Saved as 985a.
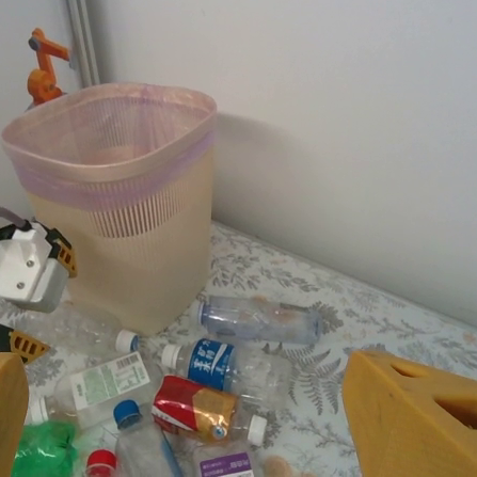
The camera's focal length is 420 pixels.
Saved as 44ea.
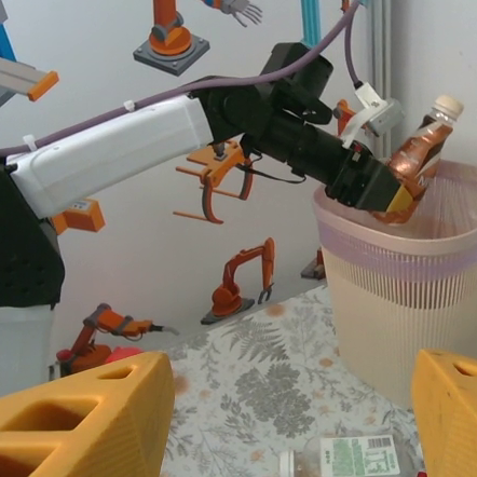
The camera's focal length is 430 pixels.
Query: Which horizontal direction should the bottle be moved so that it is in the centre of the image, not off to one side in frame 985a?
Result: Right.
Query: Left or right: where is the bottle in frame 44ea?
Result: Right.
